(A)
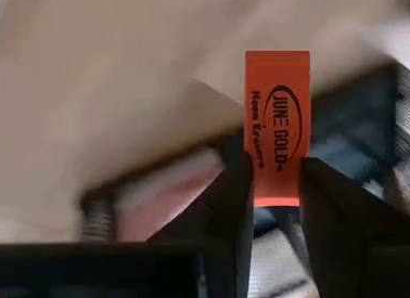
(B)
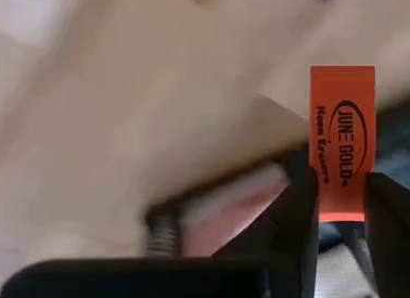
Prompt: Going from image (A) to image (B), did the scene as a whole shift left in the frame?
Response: no

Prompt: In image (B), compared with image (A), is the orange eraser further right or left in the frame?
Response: right

